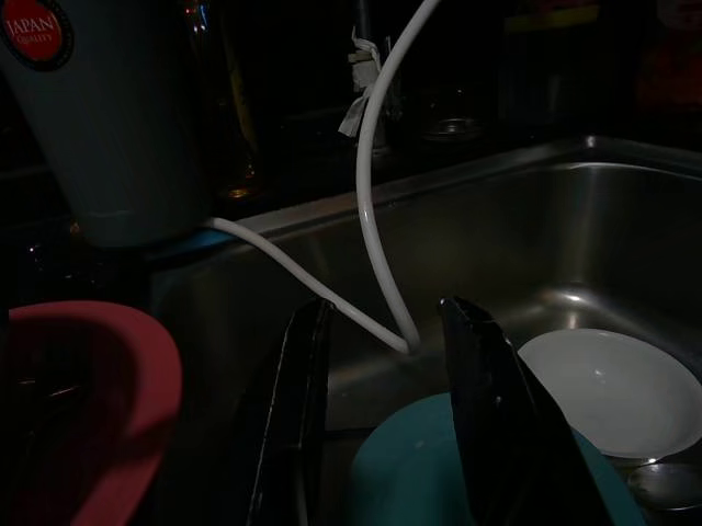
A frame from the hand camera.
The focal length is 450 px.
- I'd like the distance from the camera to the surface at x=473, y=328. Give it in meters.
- ~0.085 meters
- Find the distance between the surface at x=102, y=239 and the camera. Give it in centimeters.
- ~34.7 centimeters
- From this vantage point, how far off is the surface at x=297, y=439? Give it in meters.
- ~0.065 meters
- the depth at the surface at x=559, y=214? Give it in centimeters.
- ~51.5 centimeters
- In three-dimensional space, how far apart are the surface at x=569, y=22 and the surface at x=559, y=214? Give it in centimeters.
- ~20.6 centimeters
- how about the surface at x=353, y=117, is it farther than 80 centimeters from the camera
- no
